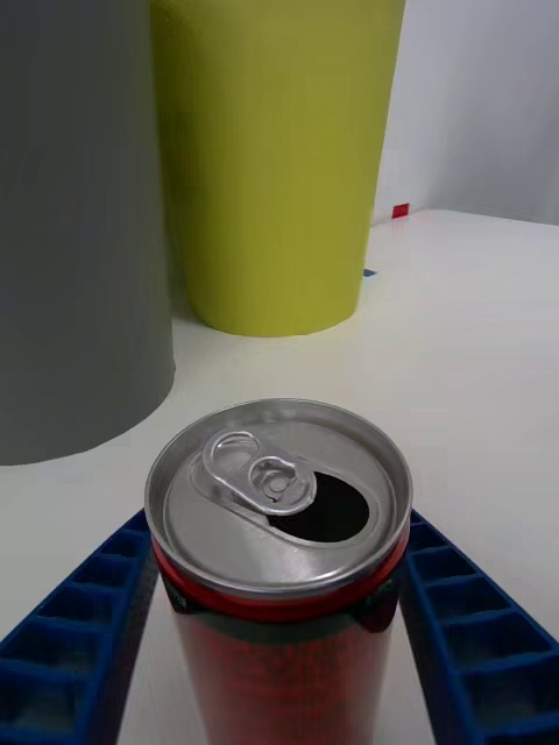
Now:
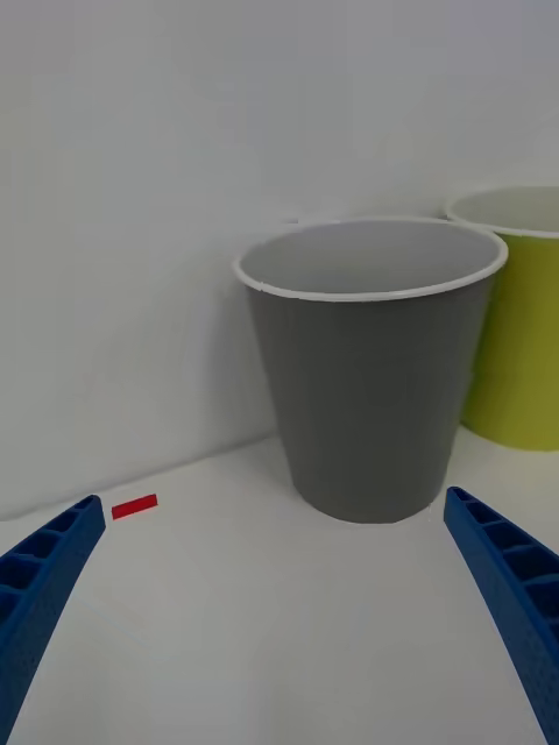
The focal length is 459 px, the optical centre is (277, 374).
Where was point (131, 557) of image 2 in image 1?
out of view
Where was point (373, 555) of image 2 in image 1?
[39, 504]
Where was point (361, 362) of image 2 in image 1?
out of view
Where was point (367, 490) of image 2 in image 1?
[15, 399]
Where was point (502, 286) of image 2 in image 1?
[193, 84]
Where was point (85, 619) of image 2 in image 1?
out of view
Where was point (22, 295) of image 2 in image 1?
out of view
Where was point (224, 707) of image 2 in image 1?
out of view
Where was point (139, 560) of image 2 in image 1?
out of view
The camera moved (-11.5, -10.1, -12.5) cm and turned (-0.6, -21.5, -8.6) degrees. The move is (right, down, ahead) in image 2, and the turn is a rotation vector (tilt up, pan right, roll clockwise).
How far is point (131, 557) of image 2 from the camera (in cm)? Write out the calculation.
Match in image 1: out of view, so can't triangulate
Estimated depth ≈ 40.4 cm
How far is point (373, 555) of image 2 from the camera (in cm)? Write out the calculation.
Match in image 1: (39, 504)
Lens distortion: small
Corrected for the turn = (39, 504) rotated by (0.6, 21.5, 8.6) degrees = (215, 464)
Disparity in x = 215 − 373 = -158 px
Pixels from centre = 215 − 277 = -62 px
Depth = (focal length × move right − pixels from centre × move ahead) ÷ disparity = (459 × (-11.5) − (-62) × (-12.5)) ÷ (-158) = (-5278.5 − 775) ÷ (-158) = -6053.5 ÷ (-158) = 38.3 cm
